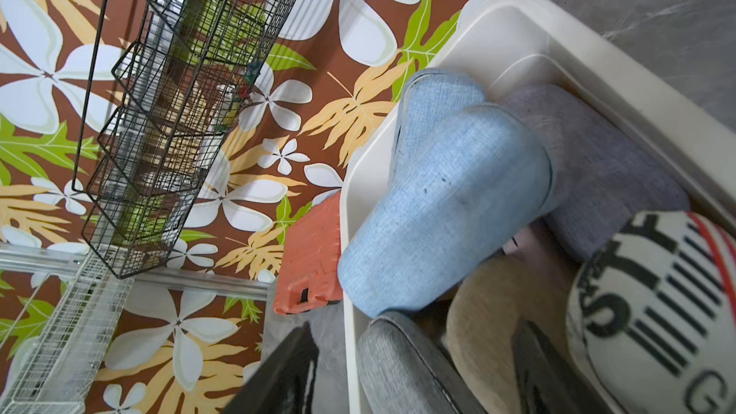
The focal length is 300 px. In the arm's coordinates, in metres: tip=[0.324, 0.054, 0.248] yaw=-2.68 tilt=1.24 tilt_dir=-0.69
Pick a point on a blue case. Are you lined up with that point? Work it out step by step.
Blue case: at (440, 206)
Where the gripper would land if it went straight down: (496, 353)
Offset right in the image ≈ -0.005 m
Offset up in the image ≈ 0.056 m
Image right, in the arm's axes = (cos(yaw), sin(yaw)) = (cos(-2.68), sin(-2.68)) = (-0.895, -0.445)
Image up, in the arm's axes = (-sin(yaw), cos(yaw)) = (0.445, -0.895)
Move = offset right · image right + offset up · image up = -0.005 · (-0.895, -0.445) + 0.056 · (0.445, -0.895) = (0.029, -0.048) m
Goal = tip + move = (0.324, 0.054) + (0.029, -0.048) = (0.353, 0.006) m
Distance to move = √(0.029² + (-0.048)²) = 0.056 m
Lined up (within 0.02 m)? 0.056 ≥ 0.02, so no
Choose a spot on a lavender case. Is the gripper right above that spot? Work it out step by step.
Lavender case: at (604, 164)
Where the gripper would land if it went straight down: (496, 353)
Offset right in the image ≈ 0.047 m
Offset up in the image ≈ 0.087 m
Image right, in the arm's axes = (cos(yaw), sin(yaw)) = (cos(-2.68), sin(-2.68)) = (-0.895, -0.445)
Image up, in the arm's axes = (-sin(yaw), cos(yaw)) = (0.445, -0.895)
Move = offset right · image right + offset up · image up = 0.047 · (-0.895, -0.445) + 0.087 · (0.445, -0.895) = (-0.003, -0.099) m
Goal = tip + move = (0.324, 0.054) + (-0.003, -0.099) = (0.321, -0.045) m
Distance to move = √((-0.003)² + (-0.099)²) = 0.099 m
Lined up (within 0.02 m)? 0.099 ≥ 0.02, so no
